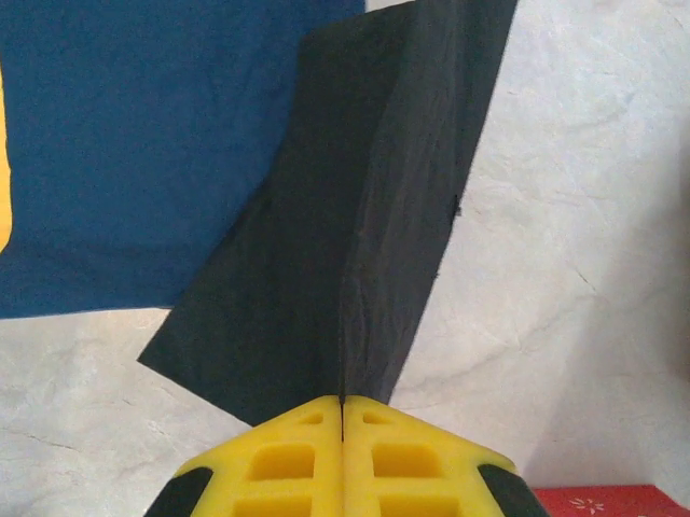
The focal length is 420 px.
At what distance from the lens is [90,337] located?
24.9 centimetres

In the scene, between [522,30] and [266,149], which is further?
[522,30]

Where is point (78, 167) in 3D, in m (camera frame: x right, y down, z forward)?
(-0.136, -0.048, 0.219)

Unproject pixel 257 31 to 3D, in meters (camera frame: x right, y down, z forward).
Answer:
(-0.045, -0.125, 0.230)

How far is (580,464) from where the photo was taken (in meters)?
0.298

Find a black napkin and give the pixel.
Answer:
(356, 217)

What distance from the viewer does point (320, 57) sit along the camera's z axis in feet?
0.711

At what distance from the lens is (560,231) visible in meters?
0.296

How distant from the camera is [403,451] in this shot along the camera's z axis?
0.231 feet

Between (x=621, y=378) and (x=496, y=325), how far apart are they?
4.19 inches

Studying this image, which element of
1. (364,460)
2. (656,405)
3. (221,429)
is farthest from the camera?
(656,405)

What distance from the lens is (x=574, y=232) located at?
0.298 m

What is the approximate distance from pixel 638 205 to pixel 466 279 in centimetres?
14.5

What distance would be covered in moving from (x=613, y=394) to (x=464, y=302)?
0.135 m

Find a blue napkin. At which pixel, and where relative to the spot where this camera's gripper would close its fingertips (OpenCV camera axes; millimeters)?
(140, 139), offset (-106, -99, 131)

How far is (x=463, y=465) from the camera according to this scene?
62 millimetres

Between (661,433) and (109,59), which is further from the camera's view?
(661,433)

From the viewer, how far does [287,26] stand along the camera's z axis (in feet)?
0.759

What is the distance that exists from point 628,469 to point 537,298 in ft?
0.474
